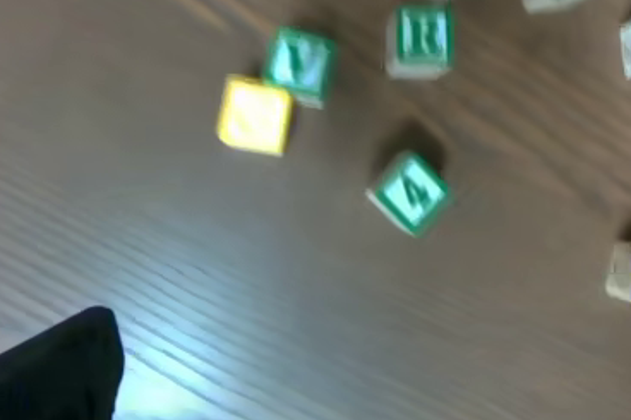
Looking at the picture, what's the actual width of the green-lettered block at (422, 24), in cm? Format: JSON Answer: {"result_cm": 3.4}
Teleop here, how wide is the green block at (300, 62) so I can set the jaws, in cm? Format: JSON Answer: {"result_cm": 3.2}
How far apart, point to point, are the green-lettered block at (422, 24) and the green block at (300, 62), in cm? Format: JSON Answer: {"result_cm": 6.5}
